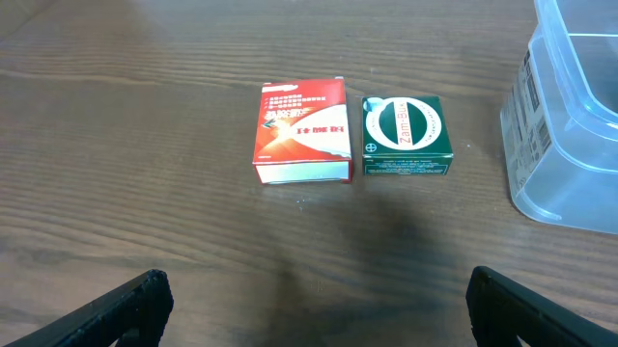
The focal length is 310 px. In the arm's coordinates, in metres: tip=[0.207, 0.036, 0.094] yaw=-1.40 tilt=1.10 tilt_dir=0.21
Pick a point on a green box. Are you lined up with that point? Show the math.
Green box: pixel (407, 143)
Spot straight below the gripper: (324, 341)
Offset right in the picture ≈ 0.063 m
Offset up in the picture ≈ 0.124 m
Picture right, in the arm's axes = (cos(yaw), sin(yaw)) = (cos(-1.40), sin(-1.40)) = (0.170, -0.985)
Picture up, in the arm's axes = (-sin(yaw), cos(yaw)) = (0.985, 0.170)
Move = offset right × picture right + offset up × picture up = 0.063 × (0.170, -0.985) + 0.124 × (0.985, 0.170) = (0.133, -0.041) m
New position = tip + move = (0.207, 0.036) + (0.133, -0.041) = (0.340, -0.005) m
Length of the move = √(0.133² + (-0.041)²) = 0.139 m
Lined up (within 0.02 m)? 0.139 ≥ 0.02, so no
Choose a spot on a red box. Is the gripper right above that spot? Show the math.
Red box: pixel (303, 153)
Spot straight below the gripper: (324, 341)
Offset right in the picture ≈ -0.011 m
Offset up in the picture ≈ 0.118 m
Picture right, in the arm's axes = (cos(yaw), sin(yaw)) = (cos(-1.40), sin(-1.40)) = (0.170, -0.985)
Picture up, in the arm's axes = (-sin(yaw), cos(yaw)) = (0.985, 0.170)
Move = offset right × picture right + offset up × picture up = -0.011 × (0.170, -0.985) + 0.118 × (0.985, 0.170) = (0.114, 0.031) m
New position = tip + move = (0.207, 0.036) + (0.114, 0.031) = (0.321, 0.067) m
Length of the move = √(0.114² + 0.031²) = 0.118 m
Lined up (within 0.02 m)? 0.118 ≥ 0.02, so no
